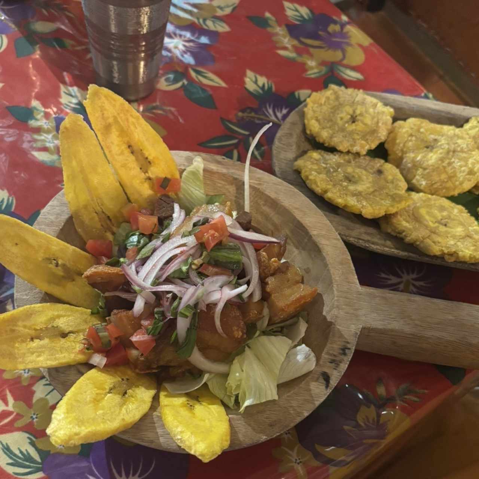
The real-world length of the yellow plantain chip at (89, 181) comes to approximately 9.2 centimeters.
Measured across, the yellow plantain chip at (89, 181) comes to 3.7 centimeters.
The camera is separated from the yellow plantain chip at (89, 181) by 49.2 centimeters.
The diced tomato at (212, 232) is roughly 1.5 centimeters across.
